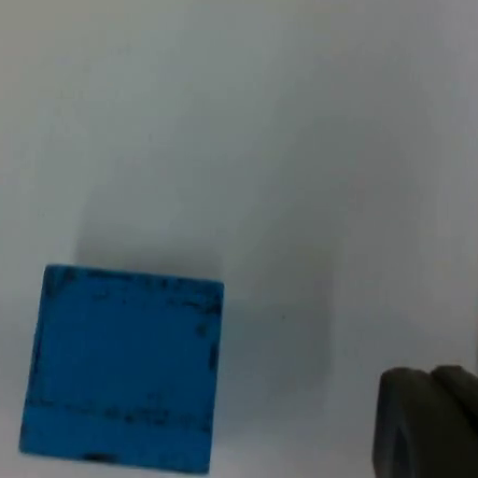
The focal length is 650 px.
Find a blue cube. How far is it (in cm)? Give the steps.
Position in the image: (122, 387)
Edge pixels: (32, 358), (215, 378)
Size in the image = √((215 - 32)² + (378 - 358)²) = 184 px
Physical size ≈ 4.9 cm
Depth = focal length × physical size / size in the image = 650 × 4.9 / 184 = 17.3 cm
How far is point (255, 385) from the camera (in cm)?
21.8
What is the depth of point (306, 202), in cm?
23.0
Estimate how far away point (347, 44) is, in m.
0.241
